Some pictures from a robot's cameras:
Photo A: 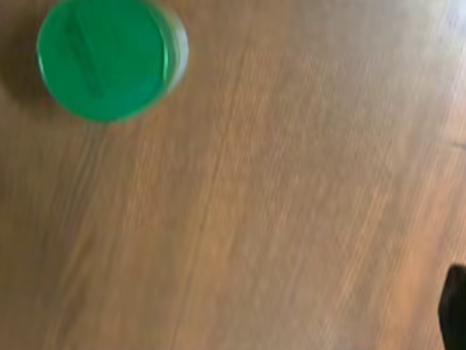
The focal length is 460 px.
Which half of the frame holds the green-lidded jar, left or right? left
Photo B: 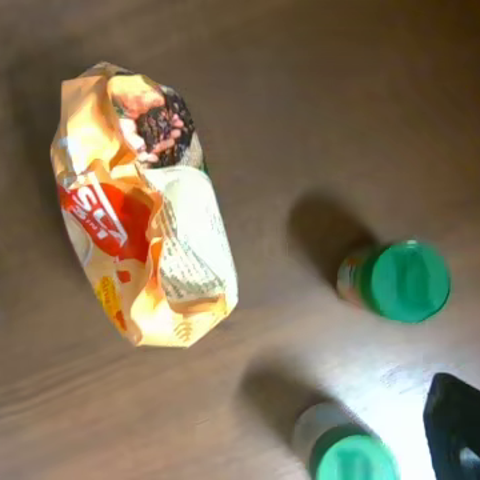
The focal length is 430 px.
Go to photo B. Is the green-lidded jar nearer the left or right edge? right
